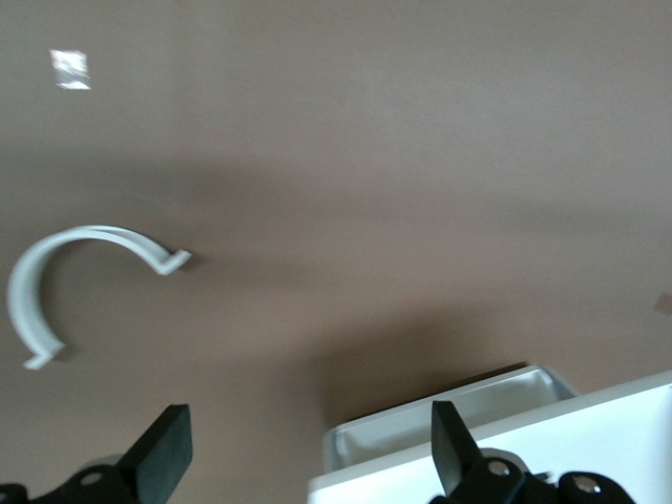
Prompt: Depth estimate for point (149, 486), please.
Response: 11.8 centimeters

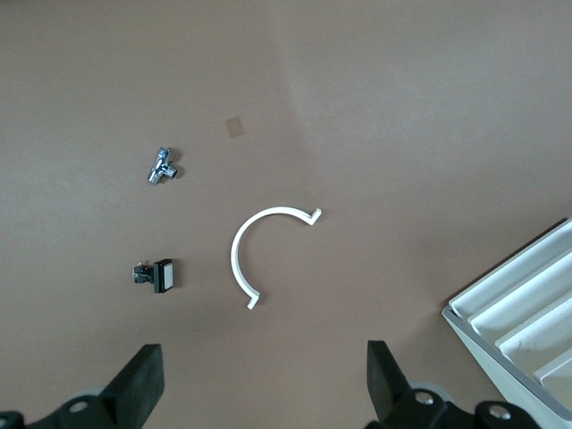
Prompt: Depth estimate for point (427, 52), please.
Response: 54.1 centimeters

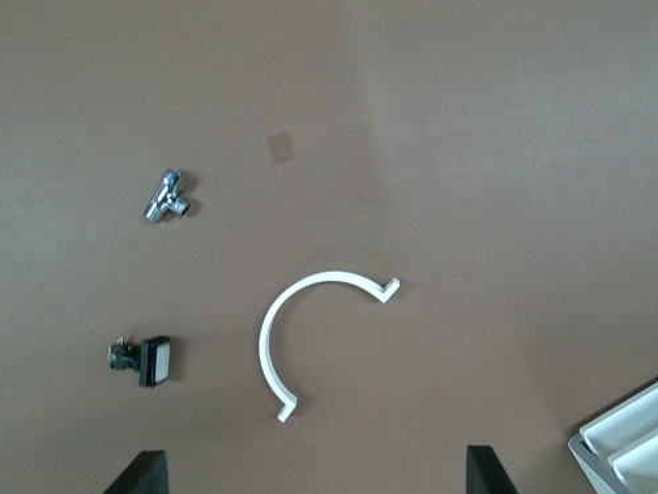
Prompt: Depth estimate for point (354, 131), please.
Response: 54.9 centimeters

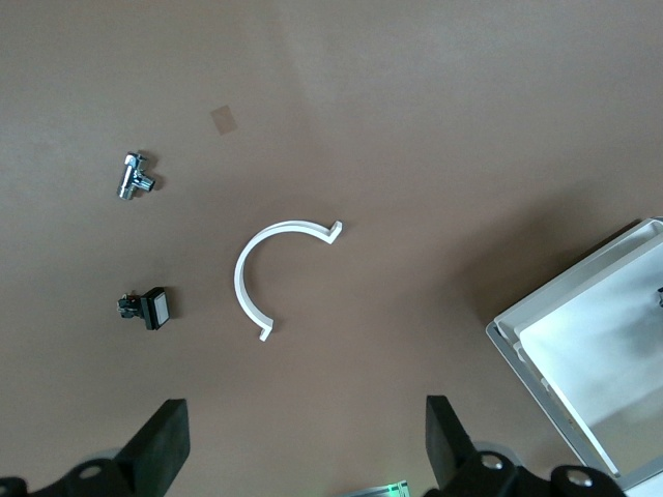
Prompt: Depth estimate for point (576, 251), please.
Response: 55.8 centimeters

